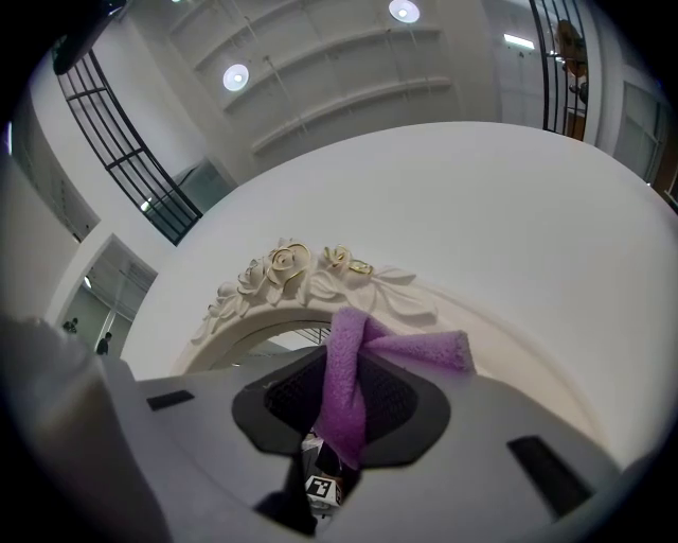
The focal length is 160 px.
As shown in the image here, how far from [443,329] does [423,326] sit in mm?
13

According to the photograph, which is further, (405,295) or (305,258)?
(305,258)

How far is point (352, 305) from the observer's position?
12.2cm

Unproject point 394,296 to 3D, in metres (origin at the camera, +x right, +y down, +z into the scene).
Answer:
(0.038, 0.019, 0.112)

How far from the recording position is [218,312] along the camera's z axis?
0.176m

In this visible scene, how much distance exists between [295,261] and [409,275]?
0.107m

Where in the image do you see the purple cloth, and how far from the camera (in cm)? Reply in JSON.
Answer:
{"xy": [348, 371], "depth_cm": 9.2}

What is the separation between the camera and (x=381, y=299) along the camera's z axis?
0.381ft

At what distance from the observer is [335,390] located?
9.0 centimetres

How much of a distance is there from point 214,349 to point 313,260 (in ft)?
0.621

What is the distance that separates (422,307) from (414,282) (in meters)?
0.021

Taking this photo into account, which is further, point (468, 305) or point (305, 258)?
point (305, 258)

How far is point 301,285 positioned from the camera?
0.490ft

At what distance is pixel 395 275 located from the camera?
0.119 meters

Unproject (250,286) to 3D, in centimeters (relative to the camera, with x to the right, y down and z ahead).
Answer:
(-10.5, 2.0, 16.9)

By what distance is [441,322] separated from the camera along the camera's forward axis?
91 mm

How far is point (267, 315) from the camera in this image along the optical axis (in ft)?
0.541

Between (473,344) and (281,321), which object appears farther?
(281,321)
